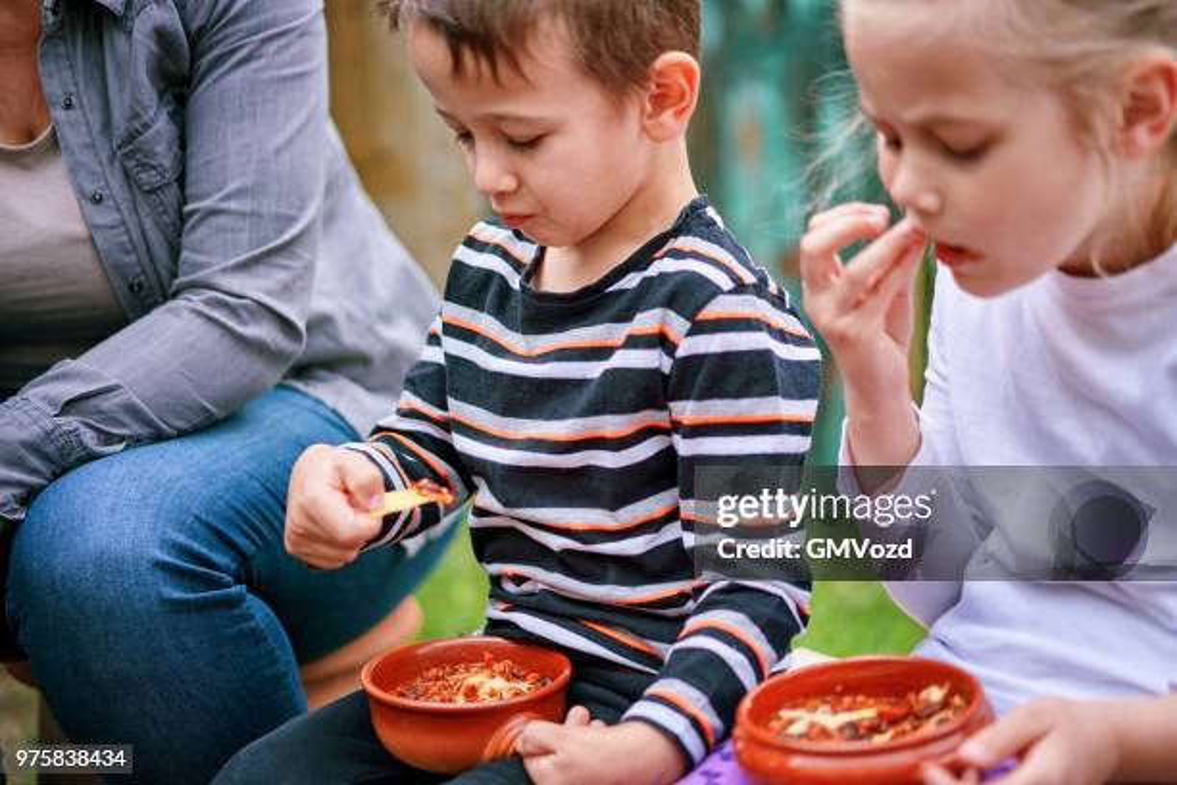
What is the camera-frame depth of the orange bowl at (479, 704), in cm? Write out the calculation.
Opposite edges: (371, 724), (572, 672)
Actual span across the line of sight ~ 14.1 cm
Span in pixels = sqrt((572 - 371)**2 + (724 - 672)**2) = 208 px
Focal length ~ 3660 px
Depth = focal length * actual span / span in pixels = 3660 * 14.1 / 208 = 248.1 cm
